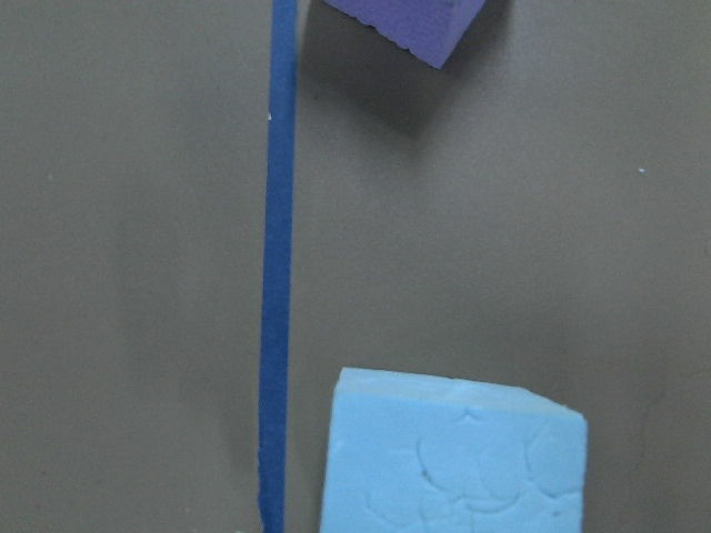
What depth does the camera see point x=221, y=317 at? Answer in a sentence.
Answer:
From where the picture was taken, point x=221, y=317 is about 0.184 meters away.
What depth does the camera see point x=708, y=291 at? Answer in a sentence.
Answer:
From where the picture was taken, point x=708, y=291 is about 0.181 meters away.
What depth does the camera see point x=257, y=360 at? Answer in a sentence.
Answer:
From where the picture was taken, point x=257, y=360 is about 0.182 meters away.
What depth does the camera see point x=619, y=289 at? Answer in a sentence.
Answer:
From where the picture was taken, point x=619, y=289 is about 0.182 meters away.
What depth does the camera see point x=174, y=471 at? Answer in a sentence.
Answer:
From where the picture was taken, point x=174, y=471 is about 0.179 meters away.
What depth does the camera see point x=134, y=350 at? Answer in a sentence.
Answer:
From where the picture was taken, point x=134, y=350 is about 0.183 meters away.
